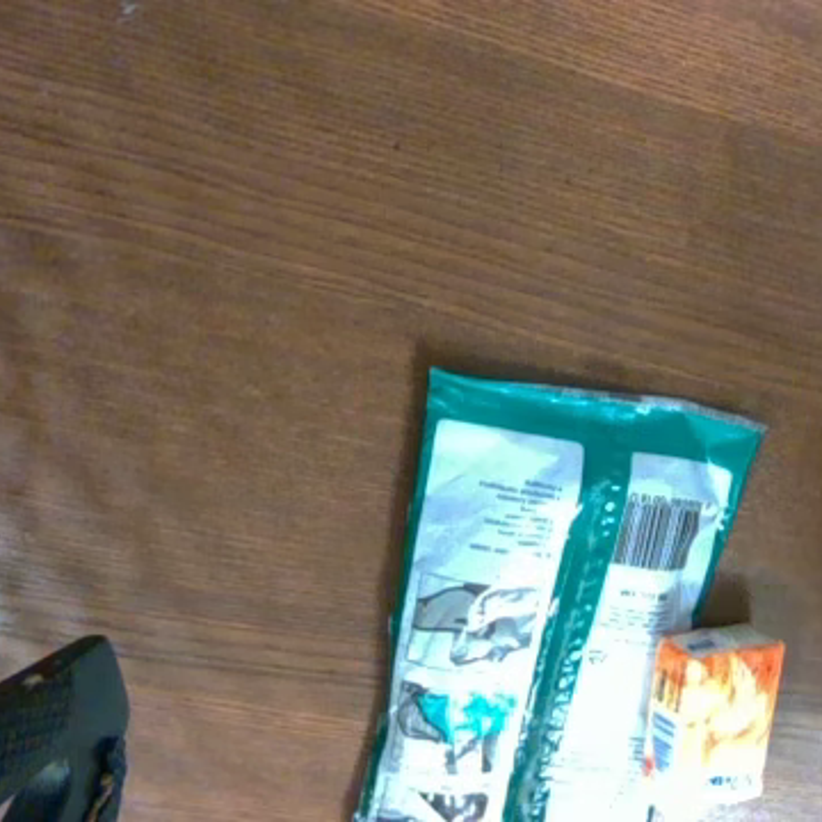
**Question:** Are my fingertips within 4 inches of the barcode at <661, 521>?
**Answer:** No

**Question:** Are my finger tips less than 6 inches off from the green-and-white plastic packet?
**Answer:** No

